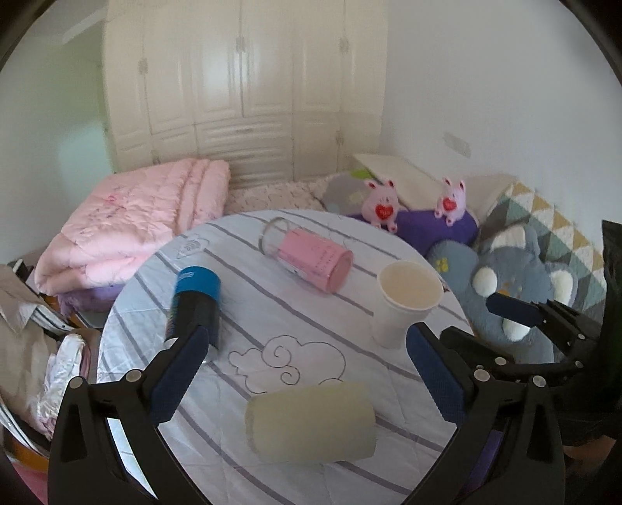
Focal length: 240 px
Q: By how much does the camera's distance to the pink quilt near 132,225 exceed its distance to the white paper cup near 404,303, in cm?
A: Just about 54.1 centimeters.
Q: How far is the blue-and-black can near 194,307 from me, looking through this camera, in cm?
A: Maybe 24.1 centimeters.
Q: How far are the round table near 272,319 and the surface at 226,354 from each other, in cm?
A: About 7.7 centimeters.
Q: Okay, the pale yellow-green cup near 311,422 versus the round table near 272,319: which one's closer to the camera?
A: I'd say the pale yellow-green cup.
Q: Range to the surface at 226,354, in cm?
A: I'd estimate 25.8 centimeters.
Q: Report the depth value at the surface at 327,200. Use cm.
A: It's about 130.2 centimeters away.
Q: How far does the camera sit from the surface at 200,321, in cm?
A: 23.2 centimeters or so.
